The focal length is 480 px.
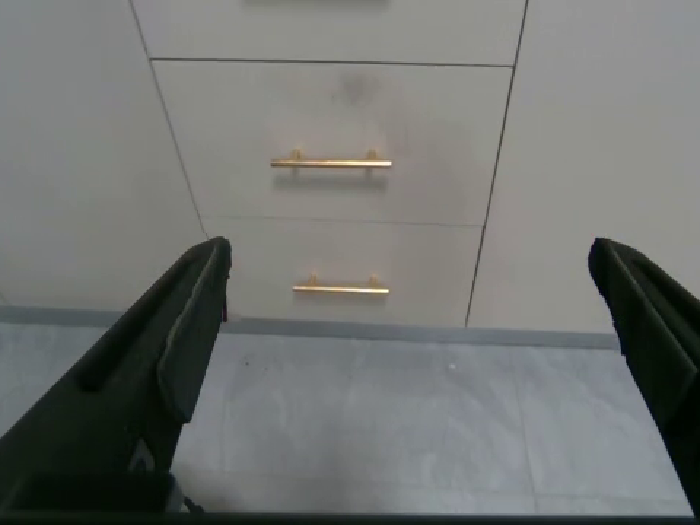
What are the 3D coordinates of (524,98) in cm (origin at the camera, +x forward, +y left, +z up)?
(53.4, -20.0, 18.8)

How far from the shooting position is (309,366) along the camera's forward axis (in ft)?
2.799

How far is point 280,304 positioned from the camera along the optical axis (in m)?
0.842

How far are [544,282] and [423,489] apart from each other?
370mm

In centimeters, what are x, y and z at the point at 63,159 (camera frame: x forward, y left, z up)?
(65.3, 37.9, 13.7)

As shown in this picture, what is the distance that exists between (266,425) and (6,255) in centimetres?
50.9

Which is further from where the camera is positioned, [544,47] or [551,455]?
[551,455]

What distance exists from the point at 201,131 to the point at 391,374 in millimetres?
492

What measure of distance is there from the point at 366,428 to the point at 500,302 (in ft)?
0.998

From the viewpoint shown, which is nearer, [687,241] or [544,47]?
[544,47]

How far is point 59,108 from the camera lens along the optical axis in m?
0.598

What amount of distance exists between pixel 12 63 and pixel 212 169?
0.240 metres

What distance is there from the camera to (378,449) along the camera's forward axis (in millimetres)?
750

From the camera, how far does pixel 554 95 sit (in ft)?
1.731

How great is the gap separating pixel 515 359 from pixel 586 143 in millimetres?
408

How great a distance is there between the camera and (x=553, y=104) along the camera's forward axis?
1.759 ft

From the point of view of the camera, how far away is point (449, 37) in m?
0.494

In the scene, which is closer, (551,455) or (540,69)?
(540,69)

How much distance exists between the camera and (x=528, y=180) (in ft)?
2.011

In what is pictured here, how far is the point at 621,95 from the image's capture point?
52.0 centimetres

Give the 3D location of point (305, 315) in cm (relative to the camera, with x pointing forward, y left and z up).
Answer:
(86.2, 7.8, -9.5)
